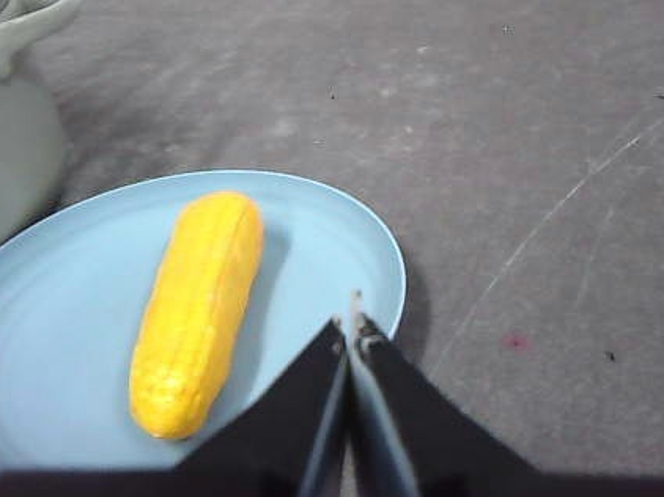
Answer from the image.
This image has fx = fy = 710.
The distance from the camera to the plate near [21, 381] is 11 in.
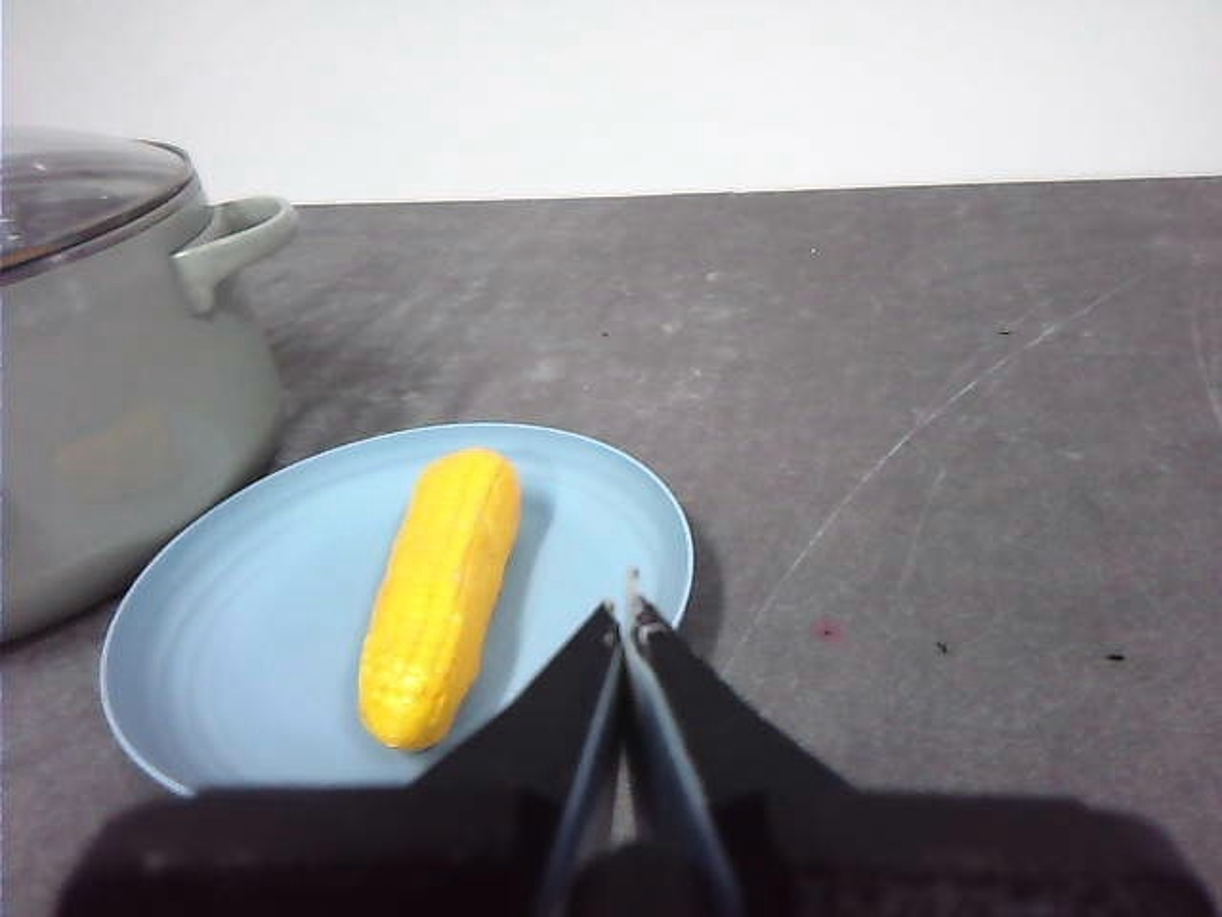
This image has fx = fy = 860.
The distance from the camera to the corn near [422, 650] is 10 in.
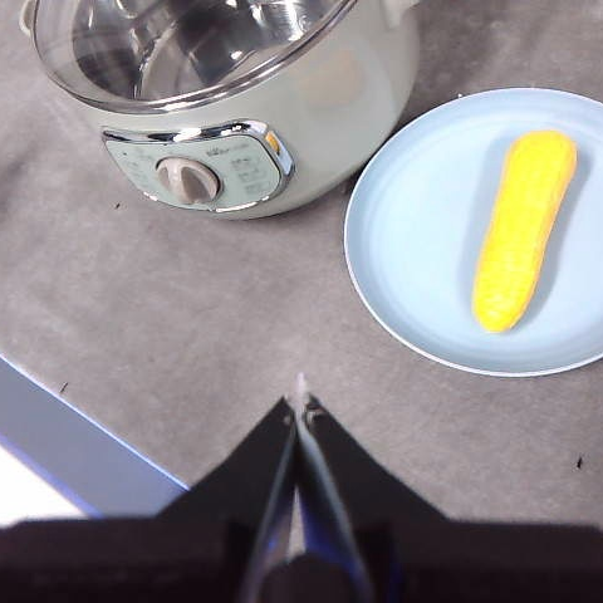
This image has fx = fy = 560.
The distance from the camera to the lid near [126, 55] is 17 in.
